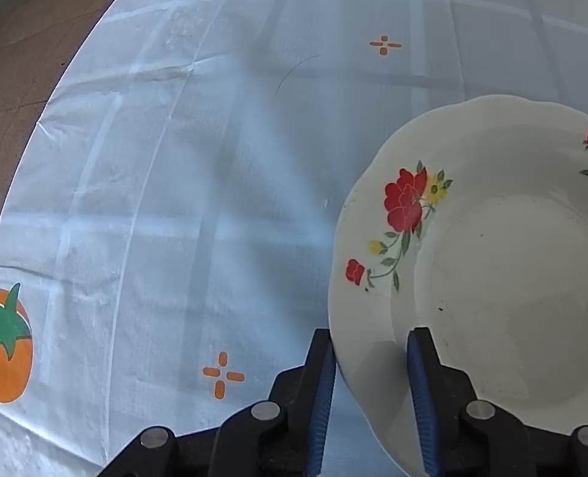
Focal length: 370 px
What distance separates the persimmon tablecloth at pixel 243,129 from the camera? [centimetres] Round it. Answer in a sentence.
Measured from the camera, the persimmon tablecloth at pixel 243,129 is 21 centimetres away.

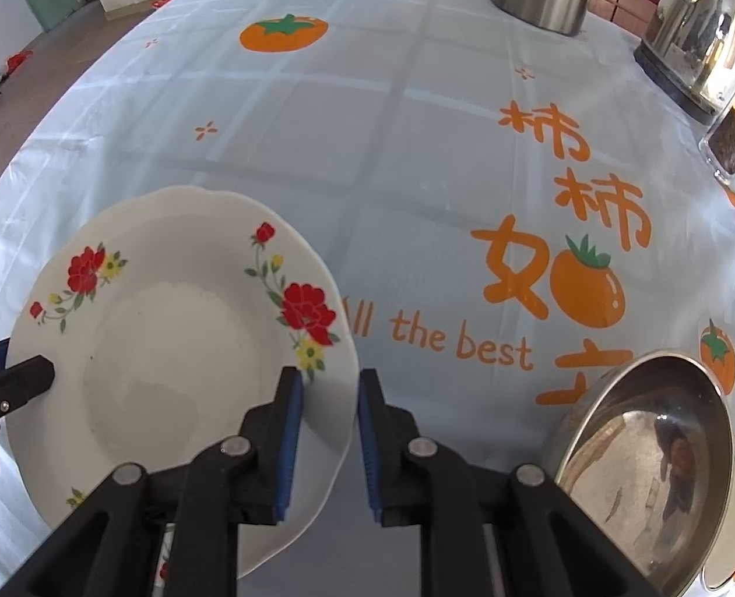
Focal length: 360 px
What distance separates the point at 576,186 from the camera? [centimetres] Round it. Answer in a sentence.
Measured from the camera, the point at 576,186 is 21 centimetres away.

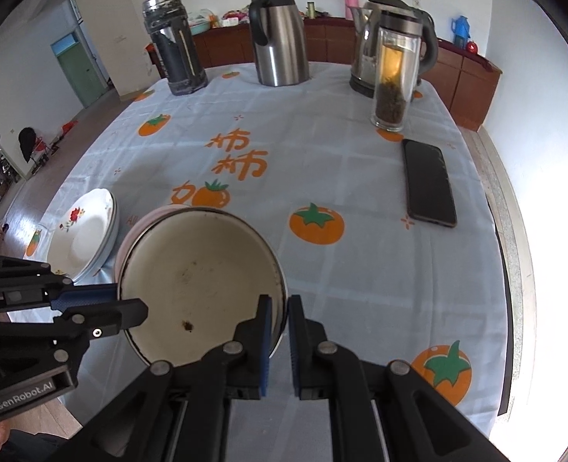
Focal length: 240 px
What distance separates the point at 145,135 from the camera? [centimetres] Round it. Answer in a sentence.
Measured from the camera, the point at 145,135 is 45 centimetres away.

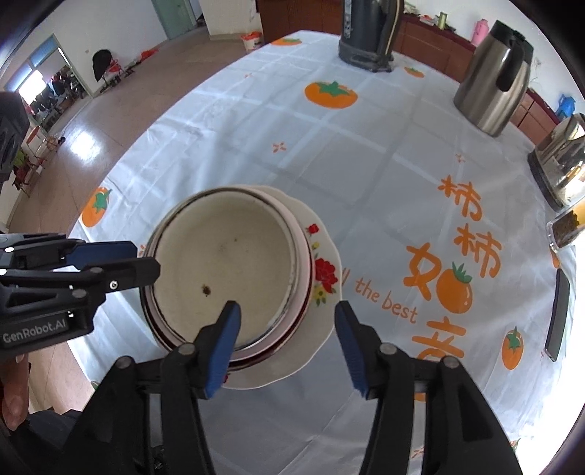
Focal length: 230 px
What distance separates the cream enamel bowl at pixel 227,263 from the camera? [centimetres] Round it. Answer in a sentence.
Measured from the camera, the cream enamel bowl at pixel 227,263 is 18 centimetres away.

